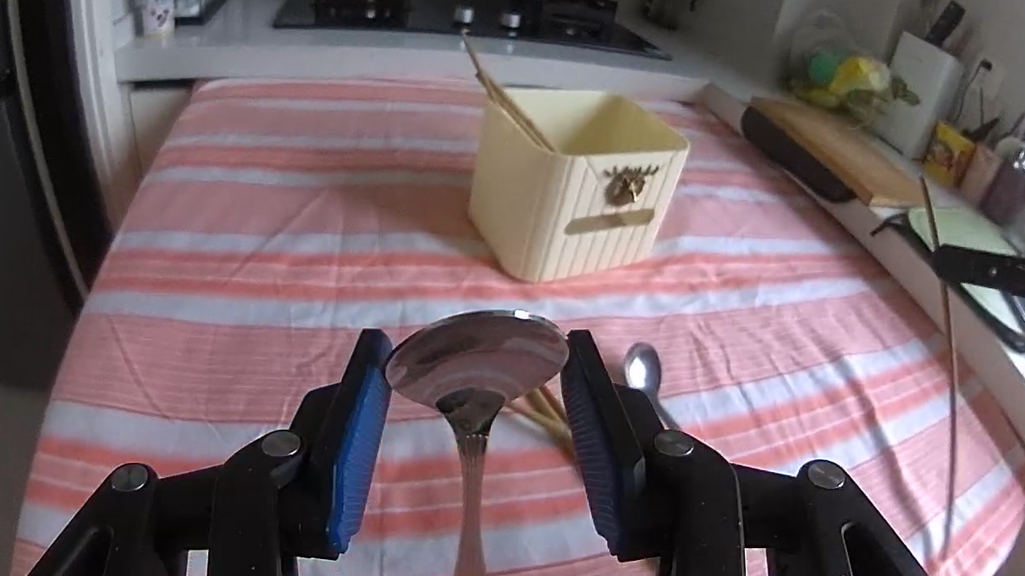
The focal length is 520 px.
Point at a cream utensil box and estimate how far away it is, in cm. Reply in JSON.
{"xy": [583, 206], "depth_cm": 40.8}
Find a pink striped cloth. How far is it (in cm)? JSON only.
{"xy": [291, 218], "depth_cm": 45.9}
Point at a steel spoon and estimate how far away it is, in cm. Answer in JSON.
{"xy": [639, 363], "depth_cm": 35.5}
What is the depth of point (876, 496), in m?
0.272
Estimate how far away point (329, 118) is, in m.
0.640
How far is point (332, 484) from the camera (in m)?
0.068
